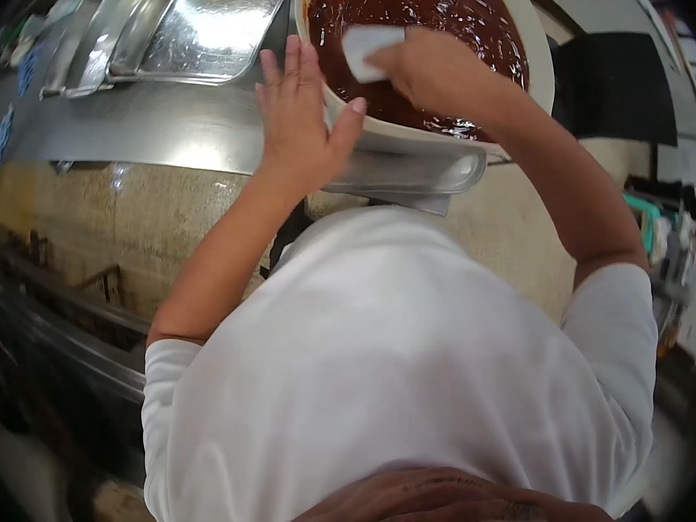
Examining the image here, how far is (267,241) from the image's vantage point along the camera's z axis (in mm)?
267

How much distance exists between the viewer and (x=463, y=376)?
0.139 m

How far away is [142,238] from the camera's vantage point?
1215 mm

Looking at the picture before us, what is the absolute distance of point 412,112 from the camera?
0.930ft

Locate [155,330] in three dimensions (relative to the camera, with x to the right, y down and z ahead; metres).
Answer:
(-0.217, 0.081, 0.239)

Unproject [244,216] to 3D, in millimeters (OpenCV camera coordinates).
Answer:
(-104, -44, 252)

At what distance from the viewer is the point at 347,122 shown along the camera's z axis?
22.0 cm

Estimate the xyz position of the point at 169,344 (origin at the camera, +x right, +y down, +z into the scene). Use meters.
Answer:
(-0.178, 0.085, 0.215)

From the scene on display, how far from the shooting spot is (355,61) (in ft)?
0.765

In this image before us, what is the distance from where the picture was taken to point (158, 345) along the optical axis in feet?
0.719

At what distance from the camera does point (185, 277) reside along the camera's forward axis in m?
0.248

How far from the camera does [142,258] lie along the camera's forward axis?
1.254 m
